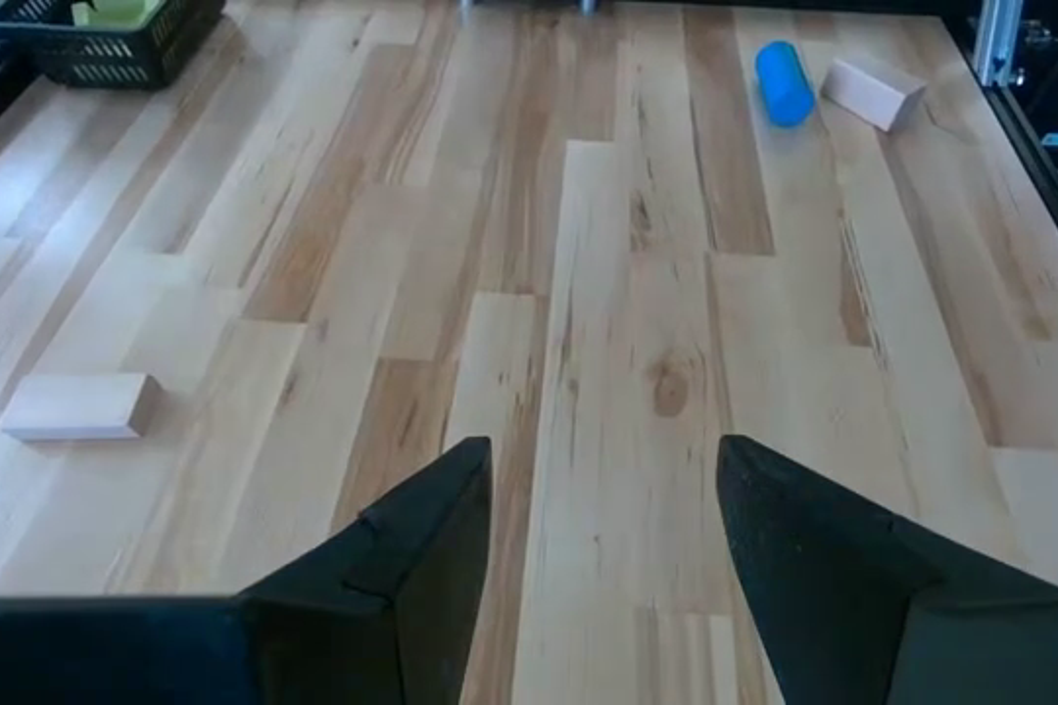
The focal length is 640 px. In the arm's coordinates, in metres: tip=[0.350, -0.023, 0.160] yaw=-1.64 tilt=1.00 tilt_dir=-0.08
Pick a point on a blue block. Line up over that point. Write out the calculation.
Blue block: at (788, 94)
Spot straight below the gripper: (578, 674)
Gap right in the image ≈ 0.155 m
Gap up in the image ≈ 0.363 m
Image right, in the arm's axes = (cos(yaw), sin(yaw)) = (cos(-1.64), sin(-1.64)) = (-0.069, -0.998)
Image up, in the arm's axes = (-sin(yaw), cos(yaw)) = (0.998, -0.069)
Move = gap right × image right + gap up × image up = 0.155 × (-0.069, -0.998) + 0.363 × (0.998, -0.069) = (0.352, -0.180) m
Goal = tip + move = (0.350, -0.023) + (0.352, -0.180) = (0.702, -0.203) m
Distance to move = √(0.352² + (-0.180)²) = 0.395 m
Lined up already (within 0.02 m)? 0.395 ≥ 0.02, so no
